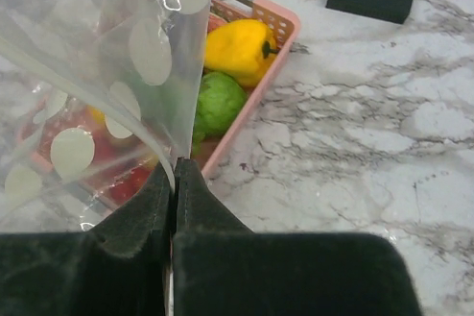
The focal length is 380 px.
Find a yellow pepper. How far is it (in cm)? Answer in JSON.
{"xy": [241, 48], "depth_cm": 42.5}
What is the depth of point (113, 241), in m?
0.07
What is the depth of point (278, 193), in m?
0.44
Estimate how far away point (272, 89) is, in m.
0.48
